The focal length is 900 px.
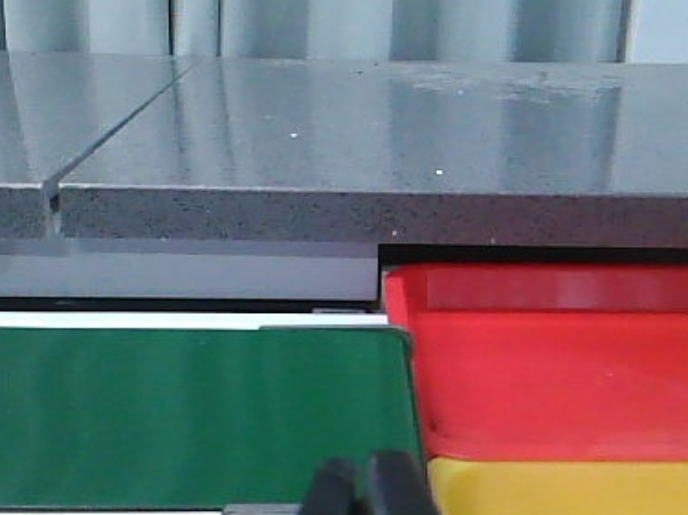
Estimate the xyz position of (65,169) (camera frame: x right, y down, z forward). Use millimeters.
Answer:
(-199, -63, 651)

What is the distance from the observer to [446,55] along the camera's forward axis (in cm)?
124.9

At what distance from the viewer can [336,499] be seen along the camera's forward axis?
98 mm

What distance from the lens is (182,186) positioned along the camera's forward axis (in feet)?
2.012

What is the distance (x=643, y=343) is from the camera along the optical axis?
1.964 feet

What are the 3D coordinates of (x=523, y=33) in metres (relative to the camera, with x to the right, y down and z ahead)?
(0.242, -0.301, 1.222)

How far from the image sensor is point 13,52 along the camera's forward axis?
1.189 metres

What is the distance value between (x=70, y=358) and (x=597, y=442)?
277 millimetres

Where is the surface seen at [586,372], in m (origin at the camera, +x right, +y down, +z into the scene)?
(0.151, 0.072, 0.561)

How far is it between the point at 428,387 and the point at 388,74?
60.7 cm

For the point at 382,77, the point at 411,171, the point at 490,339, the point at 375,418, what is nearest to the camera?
the point at 375,418

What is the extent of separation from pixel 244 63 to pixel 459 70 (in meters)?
0.265

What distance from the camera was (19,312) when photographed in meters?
0.660

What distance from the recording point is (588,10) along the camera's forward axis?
1.202 metres

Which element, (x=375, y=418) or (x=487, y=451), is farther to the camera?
(x=487, y=451)

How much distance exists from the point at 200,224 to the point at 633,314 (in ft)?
1.022

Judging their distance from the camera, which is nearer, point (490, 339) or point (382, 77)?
point (490, 339)

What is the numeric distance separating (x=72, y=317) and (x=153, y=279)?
6.2 centimetres

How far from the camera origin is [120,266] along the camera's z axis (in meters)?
0.648

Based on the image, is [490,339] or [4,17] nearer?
[490,339]

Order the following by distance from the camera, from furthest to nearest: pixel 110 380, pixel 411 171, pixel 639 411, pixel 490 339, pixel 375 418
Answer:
pixel 411 171, pixel 490 339, pixel 639 411, pixel 110 380, pixel 375 418

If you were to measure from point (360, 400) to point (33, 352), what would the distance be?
0.162 m

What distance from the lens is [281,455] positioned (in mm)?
357
